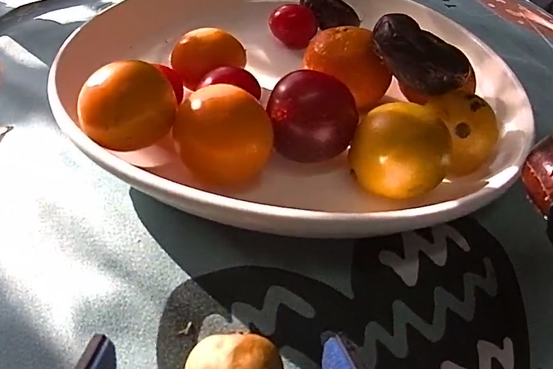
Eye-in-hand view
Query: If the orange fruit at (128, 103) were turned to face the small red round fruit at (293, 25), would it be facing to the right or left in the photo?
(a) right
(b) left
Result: (a)
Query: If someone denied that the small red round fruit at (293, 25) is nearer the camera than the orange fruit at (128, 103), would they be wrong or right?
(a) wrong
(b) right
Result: (b)
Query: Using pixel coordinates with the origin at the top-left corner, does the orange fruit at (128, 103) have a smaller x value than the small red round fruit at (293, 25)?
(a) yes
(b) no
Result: (a)
